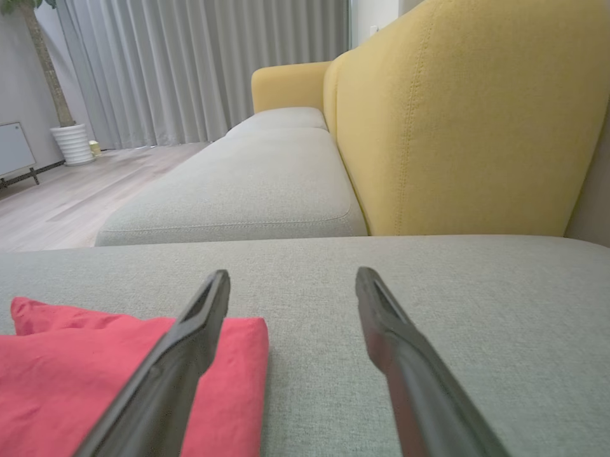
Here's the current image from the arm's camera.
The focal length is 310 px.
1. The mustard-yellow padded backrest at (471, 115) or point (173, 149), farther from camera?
Point (173, 149).
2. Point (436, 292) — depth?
29.2 cm.
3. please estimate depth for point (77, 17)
324.0 cm.
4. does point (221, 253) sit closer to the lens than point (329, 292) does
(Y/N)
N.
